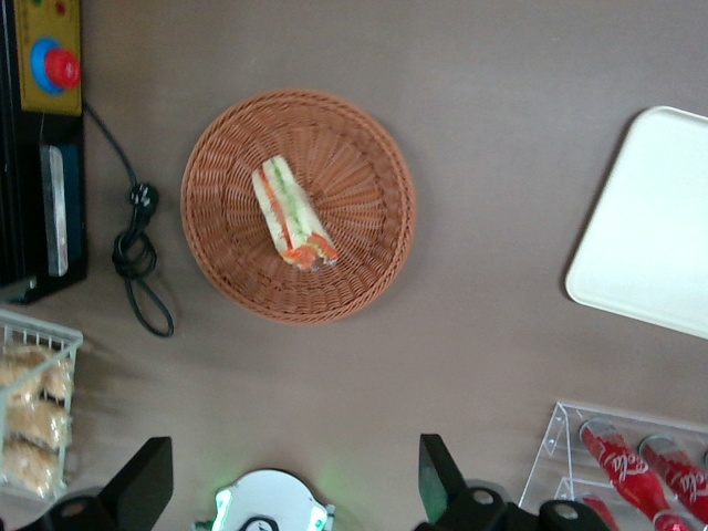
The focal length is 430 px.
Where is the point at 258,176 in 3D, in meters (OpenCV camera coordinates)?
(-0.126, -0.121, 0.549)

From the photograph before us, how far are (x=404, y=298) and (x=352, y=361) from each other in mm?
126

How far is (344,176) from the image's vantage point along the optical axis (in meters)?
0.565

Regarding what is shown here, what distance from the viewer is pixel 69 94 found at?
0.521 meters

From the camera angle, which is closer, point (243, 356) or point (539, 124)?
point (539, 124)

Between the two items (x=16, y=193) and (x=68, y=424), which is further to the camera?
(x=68, y=424)

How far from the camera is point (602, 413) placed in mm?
644

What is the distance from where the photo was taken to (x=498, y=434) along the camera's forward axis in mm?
664

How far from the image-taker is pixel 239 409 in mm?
681

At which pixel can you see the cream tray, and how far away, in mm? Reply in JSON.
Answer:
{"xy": [652, 221], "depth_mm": 559}

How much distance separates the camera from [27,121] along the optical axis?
47.4cm

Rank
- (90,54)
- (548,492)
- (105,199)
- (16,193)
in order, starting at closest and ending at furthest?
1. (16,193)
2. (90,54)
3. (105,199)
4. (548,492)

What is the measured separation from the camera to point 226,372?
0.665 metres

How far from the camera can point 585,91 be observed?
525mm

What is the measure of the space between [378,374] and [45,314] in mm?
519

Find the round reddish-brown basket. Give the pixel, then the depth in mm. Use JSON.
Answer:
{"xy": [365, 166], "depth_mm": 561}

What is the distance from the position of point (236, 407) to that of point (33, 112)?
476 millimetres

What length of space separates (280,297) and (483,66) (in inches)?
15.49

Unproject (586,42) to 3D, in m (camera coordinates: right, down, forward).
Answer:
(0.275, -0.274, 0.511)

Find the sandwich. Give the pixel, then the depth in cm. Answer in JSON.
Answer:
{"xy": [291, 211], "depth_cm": 49.4}
